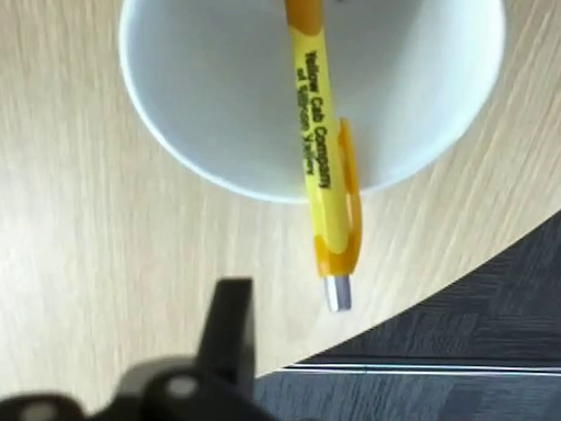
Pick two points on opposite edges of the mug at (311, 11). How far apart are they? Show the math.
True size ~ 8.9 cm
Edges: (122, 11), (503, 11)
Apparent size = 503 - 122 = 381 px
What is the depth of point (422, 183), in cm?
35.1
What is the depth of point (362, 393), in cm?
179.7
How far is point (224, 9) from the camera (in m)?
0.24
